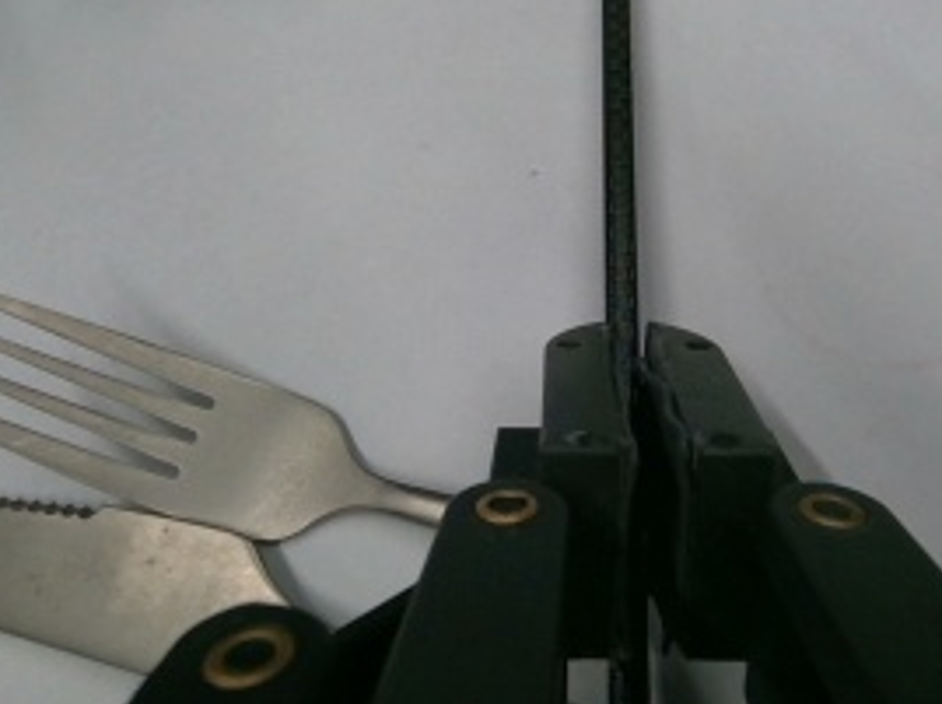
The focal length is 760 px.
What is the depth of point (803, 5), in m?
0.147
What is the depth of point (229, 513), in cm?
11.4
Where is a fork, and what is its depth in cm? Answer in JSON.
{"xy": [166, 425], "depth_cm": 12.4}
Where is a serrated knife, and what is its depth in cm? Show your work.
Pixel: (22, 562)
Edge pixels: (25, 634), (55, 505)
Size in the image = √((55 - 25)² + (634 - 505)²) = 132 px
Actual size ≈ 1.9 cm
Distance = focal length × actual size / size in the image = 760 × 1.9 / 132 = 10.9 cm
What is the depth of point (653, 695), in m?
0.078
